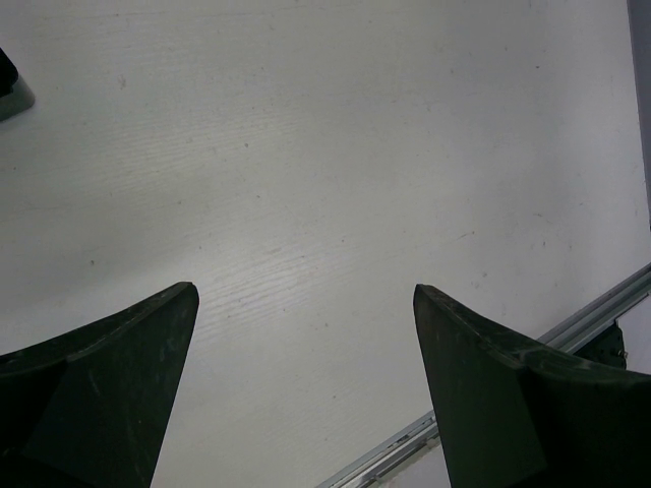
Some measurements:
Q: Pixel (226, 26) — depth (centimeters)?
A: 28.3
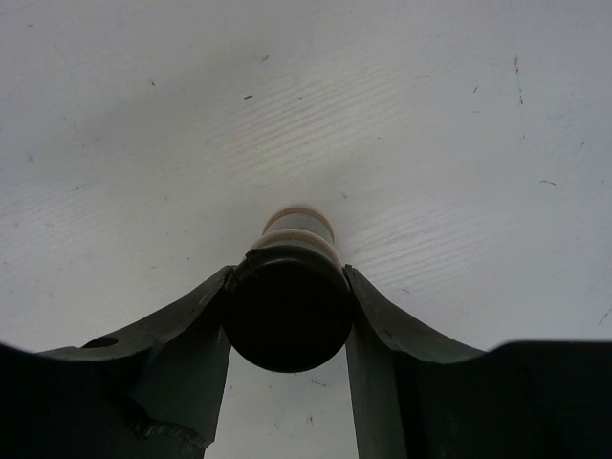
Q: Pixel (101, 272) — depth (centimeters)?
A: 21.9
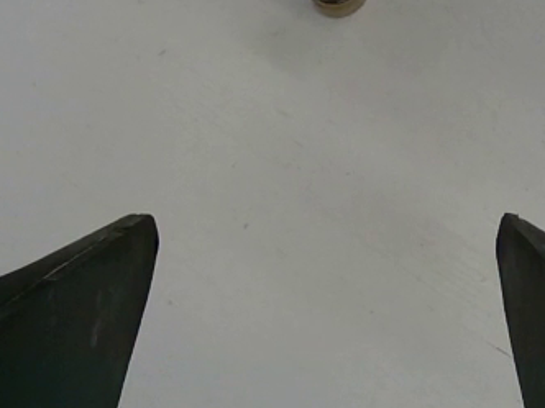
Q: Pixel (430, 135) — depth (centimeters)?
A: 39.7
